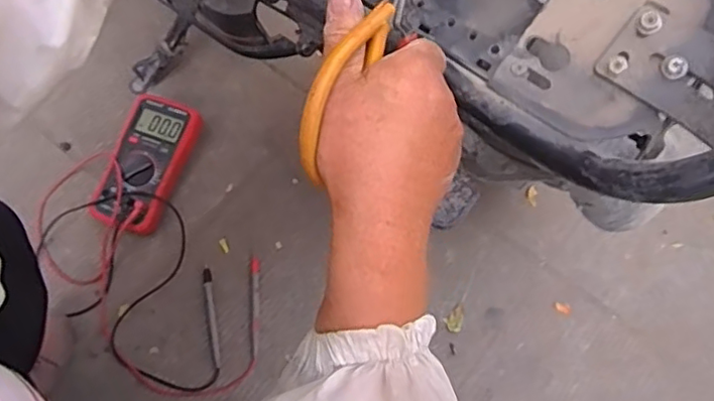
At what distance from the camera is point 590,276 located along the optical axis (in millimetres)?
821

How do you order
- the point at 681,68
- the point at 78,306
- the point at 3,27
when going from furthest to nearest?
1. the point at 78,306
2. the point at 681,68
3. the point at 3,27

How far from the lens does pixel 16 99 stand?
312 millimetres

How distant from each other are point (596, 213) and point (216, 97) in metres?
0.568

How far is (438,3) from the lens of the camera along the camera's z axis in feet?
1.500

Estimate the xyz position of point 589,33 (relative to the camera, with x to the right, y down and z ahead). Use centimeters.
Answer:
(14.3, -10.3, 36.8)

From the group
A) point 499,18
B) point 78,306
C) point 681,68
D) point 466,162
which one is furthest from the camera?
point 78,306

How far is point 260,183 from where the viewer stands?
85.7 cm

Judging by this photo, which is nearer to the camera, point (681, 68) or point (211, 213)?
point (681, 68)

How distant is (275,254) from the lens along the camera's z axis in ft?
2.710

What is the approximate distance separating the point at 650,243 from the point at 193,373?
2.148ft

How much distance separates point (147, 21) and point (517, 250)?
2.165 feet

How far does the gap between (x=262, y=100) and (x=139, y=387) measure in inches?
17.08

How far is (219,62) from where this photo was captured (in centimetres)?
91.8

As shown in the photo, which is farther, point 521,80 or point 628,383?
point 628,383

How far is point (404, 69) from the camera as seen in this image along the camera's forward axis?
320 millimetres

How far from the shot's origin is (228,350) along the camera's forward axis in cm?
78.8

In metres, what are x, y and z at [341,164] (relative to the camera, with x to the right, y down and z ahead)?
(-0.008, -0.018, 0.307)

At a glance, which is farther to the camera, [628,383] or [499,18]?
[628,383]

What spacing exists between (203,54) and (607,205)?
629mm

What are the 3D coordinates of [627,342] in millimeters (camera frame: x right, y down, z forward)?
(360, 188, 793)

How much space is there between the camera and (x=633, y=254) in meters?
0.840

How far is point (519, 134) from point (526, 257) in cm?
49.0
